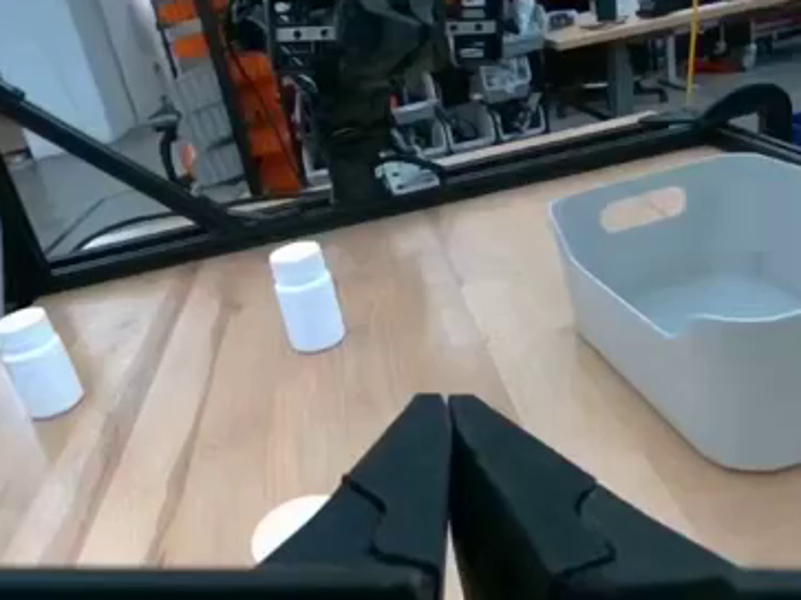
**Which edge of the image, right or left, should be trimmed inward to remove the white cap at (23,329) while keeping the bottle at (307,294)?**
Left

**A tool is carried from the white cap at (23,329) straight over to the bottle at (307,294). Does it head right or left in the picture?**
Right

